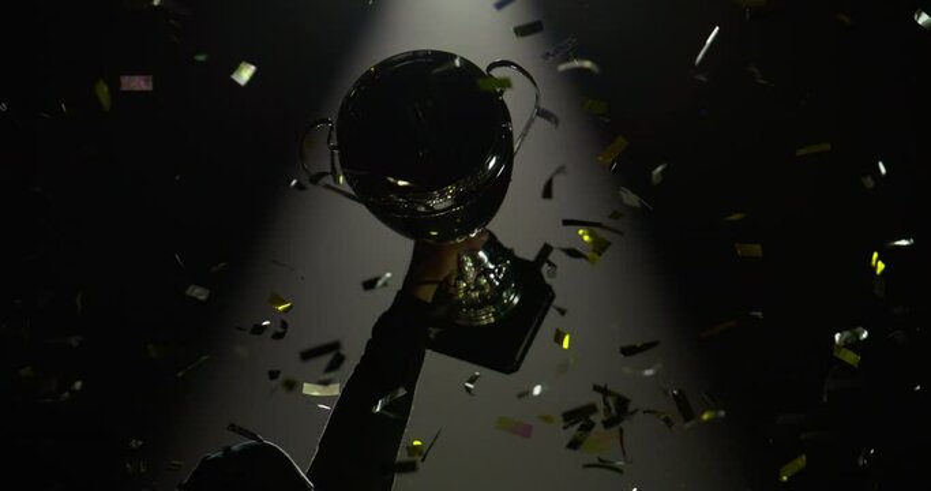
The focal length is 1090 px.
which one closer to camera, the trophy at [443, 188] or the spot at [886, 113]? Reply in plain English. Comparing how far the trophy at [443, 188] and the spot at [886, 113] are from the camera, the nearer is the trophy at [443, 188].
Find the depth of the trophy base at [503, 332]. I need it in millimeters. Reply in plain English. Looking through the camera, the trophy base at [503, 332] is about 1591 mm away.
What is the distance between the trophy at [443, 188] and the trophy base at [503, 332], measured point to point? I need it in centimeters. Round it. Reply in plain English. As the crow flies, the trophy at [443, 188] to the trophy base at [503, 332] is 35 cm.
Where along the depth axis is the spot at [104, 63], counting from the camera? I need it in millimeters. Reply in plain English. From the lens, the spot at [104, 63] is about 1895 mm away.
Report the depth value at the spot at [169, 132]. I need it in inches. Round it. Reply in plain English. Relative to the camera, the spot at [169, 132] sits at a depth of 73 in.
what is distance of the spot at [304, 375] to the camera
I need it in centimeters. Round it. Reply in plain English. The spot at [304, 375] lies at roughly 162 cm from the camera.
